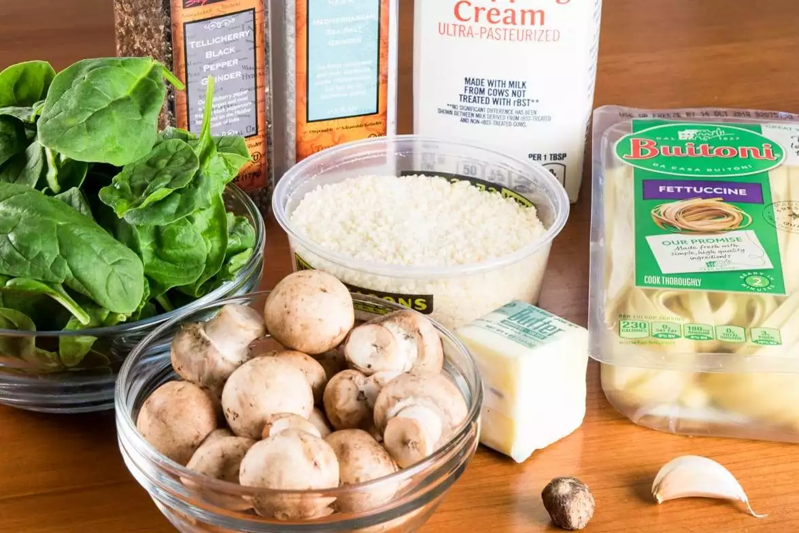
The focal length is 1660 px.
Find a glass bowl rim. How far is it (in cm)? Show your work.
Pixel: (239, 489)
Edge pixels: (117, 415), (479, 415)
Apparent size = 479 - 117 = 362 px
Physical size ≈ 11.4 cm
Depth = focal length · physical size / apparent size = 1660 · 11.4 / 362 = 52.3 cm
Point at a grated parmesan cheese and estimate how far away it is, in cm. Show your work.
Pixel: (424, 240)
Edge pixels: (292, 213), (544, 266)
Apparent size = √((544 - 292)² + (266 - 213)²) = 258 px
Physical size ≈ 10.3 cm
Depth = focal length · physical size / apparent size = 1660 · 10.3 / 258 = 66.3 cm
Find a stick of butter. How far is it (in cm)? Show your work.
Pixel: (528, 376)
Edge pixels: (519, 301), (530, 455)
Apparent size = √((530 - 519)² + (455 - 301)²) = 154 px
Physical size ≈ 5.5 cm
Depth = focal length · physical size / apparent size = 1660 · 5.5 / 154 = 59.3 cm
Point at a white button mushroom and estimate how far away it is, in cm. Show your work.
Pixel: (396, 345)
Edge pixels: (343, 347), (440, 344)
Apparent size = √((440 - 343)² + (347 - 344)²) = 97 px
Physical size ≈ 3.3 cm
Depth = focal length · physical size / apparent size = 1660 · 3.3 / 97 = 56.5 cm
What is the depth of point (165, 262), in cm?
59.1
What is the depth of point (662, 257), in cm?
64.7
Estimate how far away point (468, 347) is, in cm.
58.4
